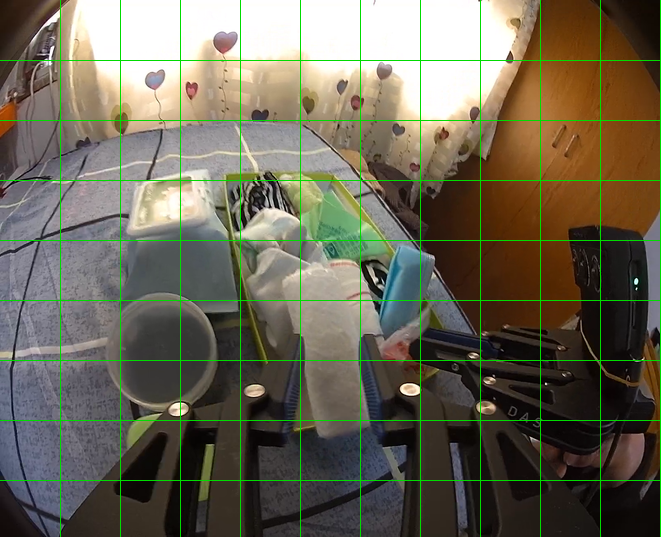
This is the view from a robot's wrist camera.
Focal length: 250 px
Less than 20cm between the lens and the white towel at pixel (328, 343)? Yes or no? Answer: yes
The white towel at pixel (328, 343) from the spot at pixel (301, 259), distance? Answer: Around 7.8cm.
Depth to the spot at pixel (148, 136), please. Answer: The spot at pixel (148, 136) sits about 35.4cm away.
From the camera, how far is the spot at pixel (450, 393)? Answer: Somewhere near 20.4cm.
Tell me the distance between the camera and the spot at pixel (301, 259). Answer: It's about 19.3cm away.
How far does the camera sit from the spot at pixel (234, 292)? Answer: The spot at pixel (234, 292) sits about 17.2cm away.
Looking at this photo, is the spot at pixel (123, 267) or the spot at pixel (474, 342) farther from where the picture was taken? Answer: The spot at pixel (123, 267), by depth.
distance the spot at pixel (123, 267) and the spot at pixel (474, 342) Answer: Estimated: 30.7cm.
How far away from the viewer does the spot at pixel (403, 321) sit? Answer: The spot at pixel (403, 321) sits about 19.2cm away.
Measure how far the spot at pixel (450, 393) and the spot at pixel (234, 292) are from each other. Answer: About 21.1cm, straight-line.
